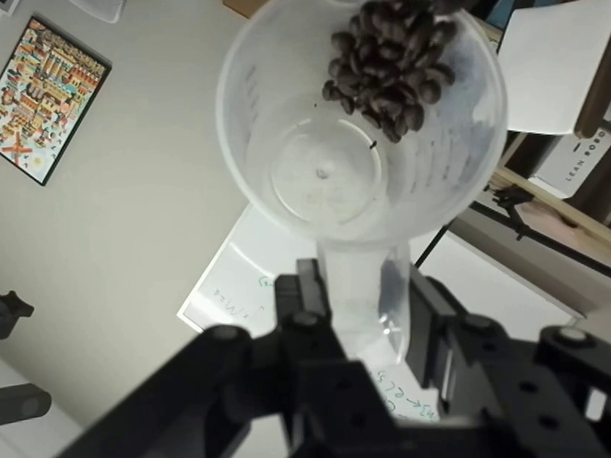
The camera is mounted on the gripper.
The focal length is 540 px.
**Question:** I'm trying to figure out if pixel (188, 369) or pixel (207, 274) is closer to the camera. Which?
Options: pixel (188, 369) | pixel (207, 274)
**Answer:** pixel (188, 369)

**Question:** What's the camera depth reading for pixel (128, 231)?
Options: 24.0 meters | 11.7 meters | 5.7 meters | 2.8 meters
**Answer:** 2.8 meters

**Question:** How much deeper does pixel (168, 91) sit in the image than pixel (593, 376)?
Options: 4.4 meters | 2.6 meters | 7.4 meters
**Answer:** 2.6 meters

